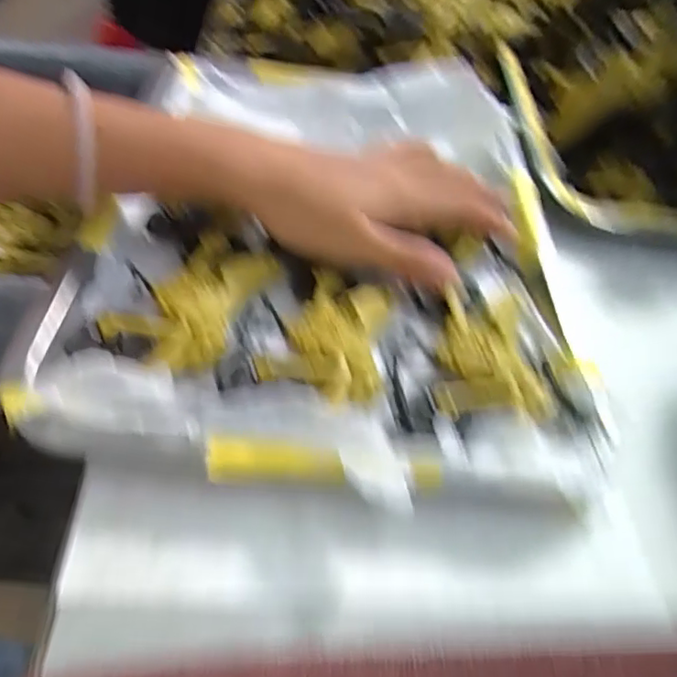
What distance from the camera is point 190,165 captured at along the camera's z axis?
286 millimetres

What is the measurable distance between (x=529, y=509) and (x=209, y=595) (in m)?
0.127

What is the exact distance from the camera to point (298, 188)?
0.284m

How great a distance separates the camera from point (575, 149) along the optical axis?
0.448 metres

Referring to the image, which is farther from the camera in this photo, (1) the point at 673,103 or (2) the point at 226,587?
(1) the point at 673,103

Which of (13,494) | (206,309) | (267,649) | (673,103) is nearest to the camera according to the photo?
(267,649)

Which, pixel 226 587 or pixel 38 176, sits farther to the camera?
pixel 38 176

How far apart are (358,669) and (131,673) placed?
75 mm

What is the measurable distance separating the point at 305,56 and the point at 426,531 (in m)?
0.395

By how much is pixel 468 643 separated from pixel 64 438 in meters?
0.170

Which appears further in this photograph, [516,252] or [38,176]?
[516,252]

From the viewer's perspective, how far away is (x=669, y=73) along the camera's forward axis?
0.374m

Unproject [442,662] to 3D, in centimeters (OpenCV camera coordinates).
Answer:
(3.5, 11.1, 20.5)

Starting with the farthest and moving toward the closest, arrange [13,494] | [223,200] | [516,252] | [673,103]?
[13,494]
[673,103]
[516,252]
[223,200]

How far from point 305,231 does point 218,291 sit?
2.10 inches

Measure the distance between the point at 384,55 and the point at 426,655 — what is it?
1.390 feet

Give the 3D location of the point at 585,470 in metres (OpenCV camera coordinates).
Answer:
(0.101, 0.054, 0.245)

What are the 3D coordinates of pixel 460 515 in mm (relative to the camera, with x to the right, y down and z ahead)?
(48, 69, 234)

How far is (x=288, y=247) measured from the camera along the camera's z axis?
0.305 meters

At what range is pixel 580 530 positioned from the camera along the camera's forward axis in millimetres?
238

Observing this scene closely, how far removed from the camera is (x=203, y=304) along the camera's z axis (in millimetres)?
276

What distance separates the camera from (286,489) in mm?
230

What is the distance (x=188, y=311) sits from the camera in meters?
0.271
